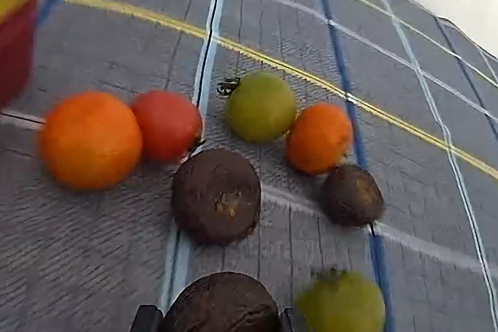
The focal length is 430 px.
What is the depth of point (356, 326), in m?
0.146
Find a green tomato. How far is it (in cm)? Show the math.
Pixel: (261, 107)
Edges: (222, 119), (295, 95)
Span in the image = √((295 − 222)² + (119 − 95)²) = 77 px
Real span ≈ 3.7 cm
Distance from the camera = focal length × real span / span in the image = 430 × 3.7 / 77 = 20.7 cm
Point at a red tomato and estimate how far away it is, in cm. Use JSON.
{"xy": [167, 125], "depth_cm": 16.8}
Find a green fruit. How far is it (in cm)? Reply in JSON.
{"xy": [342, 313], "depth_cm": 14.9}
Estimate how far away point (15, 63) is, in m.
0.164
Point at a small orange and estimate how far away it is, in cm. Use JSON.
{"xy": [318, 139], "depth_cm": 19.5}
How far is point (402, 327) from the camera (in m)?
0.191
